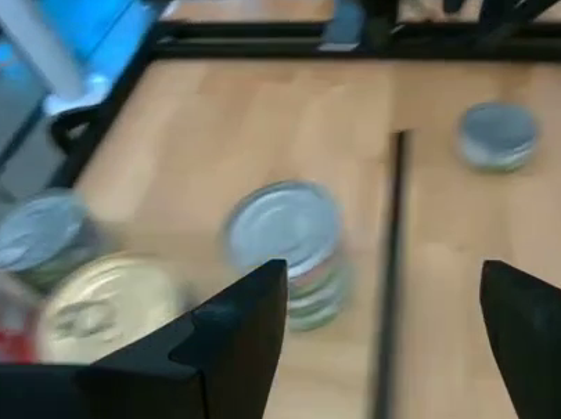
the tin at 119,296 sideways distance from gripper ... Left by 14.2 centimetres.
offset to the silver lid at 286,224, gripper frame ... Left by 4.9 centimetres; down by 6.8 centimetres; forward by 21.0 centimetres.
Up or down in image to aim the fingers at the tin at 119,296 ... Down.
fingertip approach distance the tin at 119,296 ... 13.7 centimetres.
